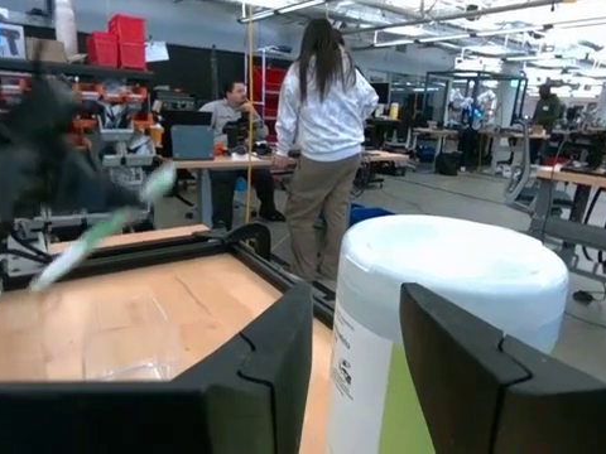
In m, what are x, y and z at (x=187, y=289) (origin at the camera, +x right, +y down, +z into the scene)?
(-0.171, 0.093, 0.611)

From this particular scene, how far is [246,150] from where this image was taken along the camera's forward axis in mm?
2573

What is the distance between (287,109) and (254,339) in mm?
2120

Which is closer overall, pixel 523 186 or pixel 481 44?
pixel 523 186

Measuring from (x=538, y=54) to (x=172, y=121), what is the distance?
4.998 m

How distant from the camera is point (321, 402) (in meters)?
0.390

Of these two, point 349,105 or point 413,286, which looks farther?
point 349,105

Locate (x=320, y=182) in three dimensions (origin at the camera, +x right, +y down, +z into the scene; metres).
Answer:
(0.092, -0.238, 2.169)

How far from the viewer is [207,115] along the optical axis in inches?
89.53

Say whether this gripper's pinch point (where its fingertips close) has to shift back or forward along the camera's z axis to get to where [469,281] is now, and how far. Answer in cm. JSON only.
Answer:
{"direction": "forward", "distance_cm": 4.8}

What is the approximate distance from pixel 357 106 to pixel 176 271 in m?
1.612

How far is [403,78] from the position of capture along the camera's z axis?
566.8 centimetres

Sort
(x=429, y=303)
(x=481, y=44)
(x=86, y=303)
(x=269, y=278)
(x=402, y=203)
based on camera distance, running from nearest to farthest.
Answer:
(x=429, y=303), (x=86, y=303), (x=269, y=278), (x=402, y=203), (x=481, y=44)

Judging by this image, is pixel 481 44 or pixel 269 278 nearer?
pixel 269 278

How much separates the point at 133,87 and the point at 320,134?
0.980 m

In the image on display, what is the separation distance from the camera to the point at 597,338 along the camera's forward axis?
2.114 m

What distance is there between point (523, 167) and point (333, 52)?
1.982 meters

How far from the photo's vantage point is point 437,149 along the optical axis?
18.992ft

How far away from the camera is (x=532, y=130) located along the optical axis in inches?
130.55

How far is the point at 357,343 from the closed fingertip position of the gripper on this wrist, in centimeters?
7.9

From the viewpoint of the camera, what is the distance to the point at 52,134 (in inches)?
15.20

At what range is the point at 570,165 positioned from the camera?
2.383 meters

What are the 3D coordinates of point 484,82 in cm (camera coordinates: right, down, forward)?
(246.4, -196.5, 543.6)

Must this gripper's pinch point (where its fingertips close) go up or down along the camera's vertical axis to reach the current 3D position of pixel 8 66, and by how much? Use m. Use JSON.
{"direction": "up", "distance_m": 0.693}

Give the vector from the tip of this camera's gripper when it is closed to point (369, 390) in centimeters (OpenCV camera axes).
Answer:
(1.5, 5.3, 6.9)

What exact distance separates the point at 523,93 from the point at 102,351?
594.5 cm

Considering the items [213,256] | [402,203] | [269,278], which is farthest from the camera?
[402,203]
